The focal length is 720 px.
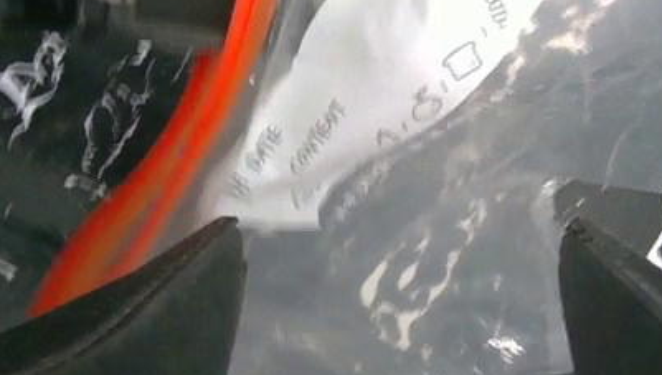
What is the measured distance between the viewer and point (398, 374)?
1.272 feet

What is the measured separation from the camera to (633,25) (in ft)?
1.271

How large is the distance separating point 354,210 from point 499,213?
0.265 feet

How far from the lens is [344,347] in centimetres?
38.3

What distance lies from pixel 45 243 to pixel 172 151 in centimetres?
19.5

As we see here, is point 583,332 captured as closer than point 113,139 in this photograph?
Yes

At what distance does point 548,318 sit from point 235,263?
11.49 inches

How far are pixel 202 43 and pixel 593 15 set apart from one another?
0.962 ft

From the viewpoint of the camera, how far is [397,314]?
0.384 meters

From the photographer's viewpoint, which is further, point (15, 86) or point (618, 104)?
point (618, 104)

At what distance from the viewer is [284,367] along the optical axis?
38.1 cm

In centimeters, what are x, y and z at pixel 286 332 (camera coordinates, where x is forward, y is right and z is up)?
(37.9, -2.2, -7.4)

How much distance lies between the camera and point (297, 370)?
1.253 ft

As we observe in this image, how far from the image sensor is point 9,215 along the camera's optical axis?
357mm

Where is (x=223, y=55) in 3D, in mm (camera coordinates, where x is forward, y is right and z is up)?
(170, -25, 31)

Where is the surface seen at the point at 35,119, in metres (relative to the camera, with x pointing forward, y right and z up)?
(0.351, -0.138, 0.032)

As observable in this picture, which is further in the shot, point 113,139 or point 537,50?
point 537,50

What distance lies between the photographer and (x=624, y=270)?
11.0cm

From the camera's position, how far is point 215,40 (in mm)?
162

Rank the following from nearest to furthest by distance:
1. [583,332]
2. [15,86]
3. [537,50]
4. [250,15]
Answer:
[583,332], [250,15], [15,86], [537,50]

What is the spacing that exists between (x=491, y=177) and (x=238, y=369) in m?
0.165

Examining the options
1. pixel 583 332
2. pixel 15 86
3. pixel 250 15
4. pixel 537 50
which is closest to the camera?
pixel 583 332

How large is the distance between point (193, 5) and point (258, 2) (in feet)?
0.070
